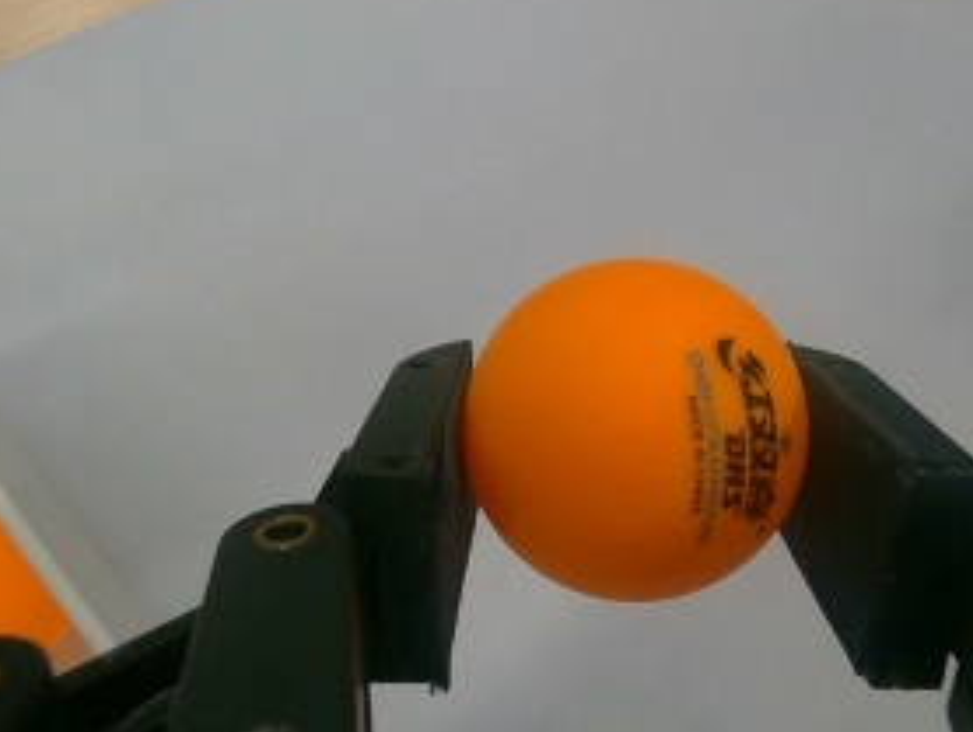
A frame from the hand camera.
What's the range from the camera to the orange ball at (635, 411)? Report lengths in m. About 0.082m.
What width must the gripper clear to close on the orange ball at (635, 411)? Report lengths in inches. 1.6in wide.
